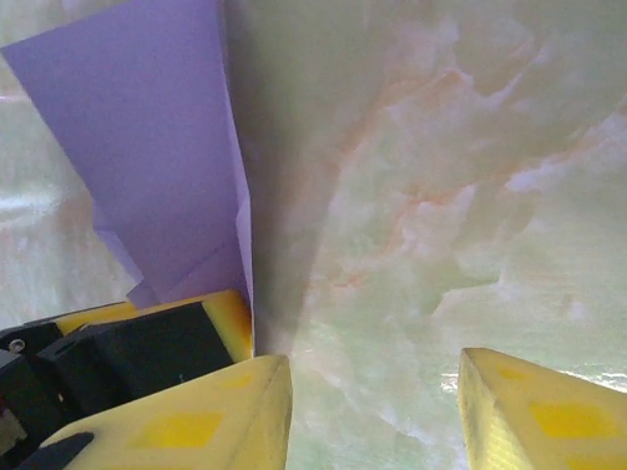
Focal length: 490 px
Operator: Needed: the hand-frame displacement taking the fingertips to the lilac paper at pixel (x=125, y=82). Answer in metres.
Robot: 0.091 to the left, 0.031 up, 0.111 forward
